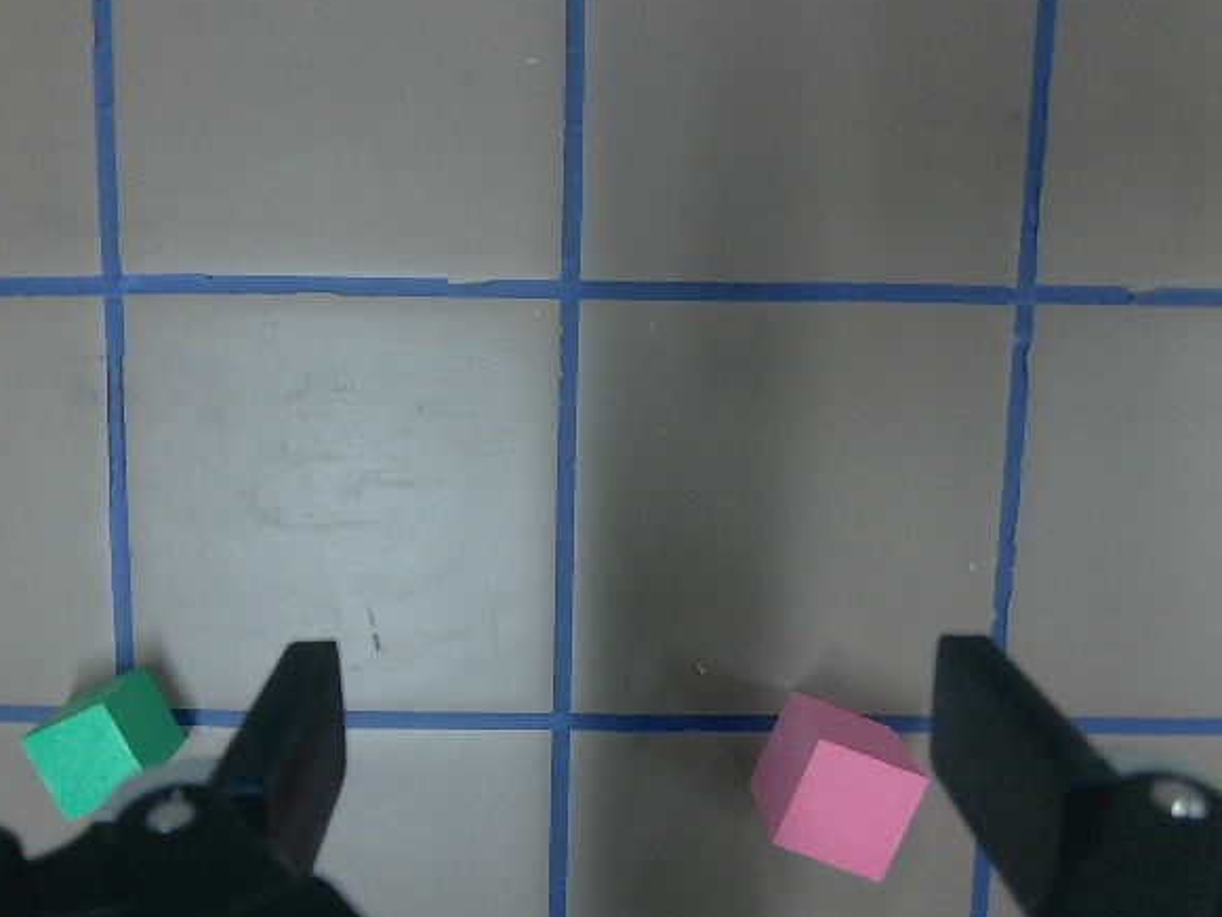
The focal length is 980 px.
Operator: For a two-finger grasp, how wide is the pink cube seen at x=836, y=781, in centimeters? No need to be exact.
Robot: Around 8cm, I'd say.
